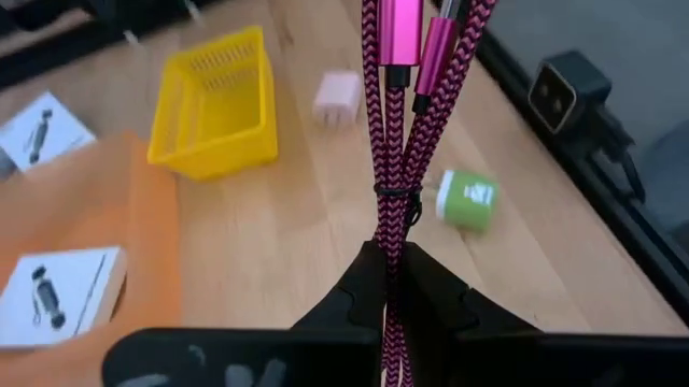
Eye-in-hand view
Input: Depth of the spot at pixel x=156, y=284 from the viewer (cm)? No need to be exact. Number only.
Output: 27
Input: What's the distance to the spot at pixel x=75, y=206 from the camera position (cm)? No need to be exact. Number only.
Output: 37
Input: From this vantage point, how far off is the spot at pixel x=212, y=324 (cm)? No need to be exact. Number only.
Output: 28
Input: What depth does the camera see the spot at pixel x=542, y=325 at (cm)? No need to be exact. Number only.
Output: 23
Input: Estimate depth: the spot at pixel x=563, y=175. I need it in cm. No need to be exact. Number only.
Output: 27
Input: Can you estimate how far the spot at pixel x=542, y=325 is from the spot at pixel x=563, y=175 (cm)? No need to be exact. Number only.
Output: 12
